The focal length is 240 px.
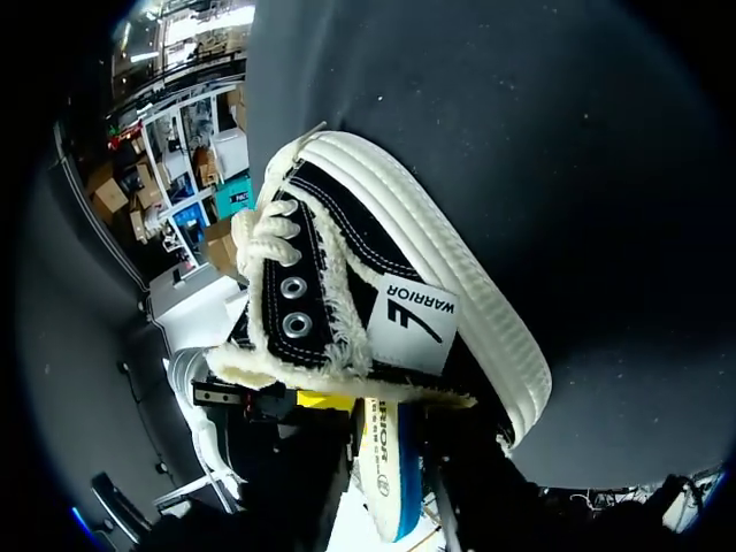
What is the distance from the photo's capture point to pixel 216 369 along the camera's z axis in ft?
0.28

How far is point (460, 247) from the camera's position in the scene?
0.11 metres

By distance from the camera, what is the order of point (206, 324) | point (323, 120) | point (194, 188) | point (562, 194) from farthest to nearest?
1. point (206, 324)
2. point (194, 188)
3. point (323, 120)
4. point (562, 194)

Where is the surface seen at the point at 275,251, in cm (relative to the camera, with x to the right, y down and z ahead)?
(-4.9, -1.9, 10.0)

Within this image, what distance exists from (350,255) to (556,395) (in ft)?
0.43

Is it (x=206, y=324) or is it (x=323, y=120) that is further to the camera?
(x=206, y=324)

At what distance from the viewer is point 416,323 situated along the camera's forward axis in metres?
0.09

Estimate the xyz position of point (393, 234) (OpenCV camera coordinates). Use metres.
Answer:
(0.004, -0.026, 0.103)

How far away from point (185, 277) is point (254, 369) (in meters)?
3.46

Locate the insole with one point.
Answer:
[388, 476]

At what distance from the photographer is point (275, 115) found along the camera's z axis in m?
0.21

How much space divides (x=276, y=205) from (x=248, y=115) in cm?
37.1

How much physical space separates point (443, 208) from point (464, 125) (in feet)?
0.14

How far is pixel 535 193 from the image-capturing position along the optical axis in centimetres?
7.3

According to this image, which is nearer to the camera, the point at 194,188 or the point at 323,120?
the point at 323,120

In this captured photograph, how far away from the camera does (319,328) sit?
0.281 ft

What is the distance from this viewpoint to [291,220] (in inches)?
4.65

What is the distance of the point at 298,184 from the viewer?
0.12 meters
